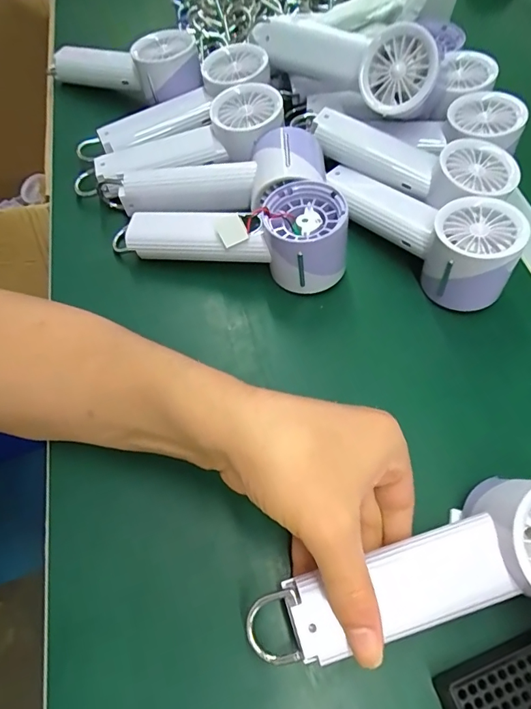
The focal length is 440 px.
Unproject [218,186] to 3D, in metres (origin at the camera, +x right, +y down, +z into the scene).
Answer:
(-0.039, -0.137, 0.359)

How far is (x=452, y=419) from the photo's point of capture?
1.090 ft

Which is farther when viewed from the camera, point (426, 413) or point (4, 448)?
point (4, 448)

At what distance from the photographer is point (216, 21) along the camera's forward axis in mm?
466

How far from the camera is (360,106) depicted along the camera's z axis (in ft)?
1.383

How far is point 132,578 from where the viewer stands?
26.5 cm

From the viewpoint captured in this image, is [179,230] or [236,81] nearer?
[179,230]

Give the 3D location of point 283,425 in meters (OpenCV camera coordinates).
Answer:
(0.009, 0.034, 0.209)

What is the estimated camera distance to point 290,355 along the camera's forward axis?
340 mm

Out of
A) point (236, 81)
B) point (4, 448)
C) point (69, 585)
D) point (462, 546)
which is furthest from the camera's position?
point (4, 448)

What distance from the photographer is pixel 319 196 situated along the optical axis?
13.09 inches

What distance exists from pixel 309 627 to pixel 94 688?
4.96 inches

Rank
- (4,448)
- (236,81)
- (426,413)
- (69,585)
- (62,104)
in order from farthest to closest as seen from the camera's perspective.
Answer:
(4,448)
(62,104)
(236,81)
(426,413)
(69,585)

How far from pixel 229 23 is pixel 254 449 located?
476mm

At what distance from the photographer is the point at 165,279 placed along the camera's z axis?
37.9 cm

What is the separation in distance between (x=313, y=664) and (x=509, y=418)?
0.707 ft

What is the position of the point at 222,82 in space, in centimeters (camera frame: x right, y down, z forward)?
(-3.8, -24.3, 39.2)

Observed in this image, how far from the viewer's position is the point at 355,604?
0.199 m

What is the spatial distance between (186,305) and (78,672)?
0.258 m

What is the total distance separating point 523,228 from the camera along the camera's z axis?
30.5 centimetres

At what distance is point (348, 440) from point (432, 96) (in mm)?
337

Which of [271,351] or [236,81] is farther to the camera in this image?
[236,81]

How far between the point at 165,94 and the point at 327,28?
0.566 feet
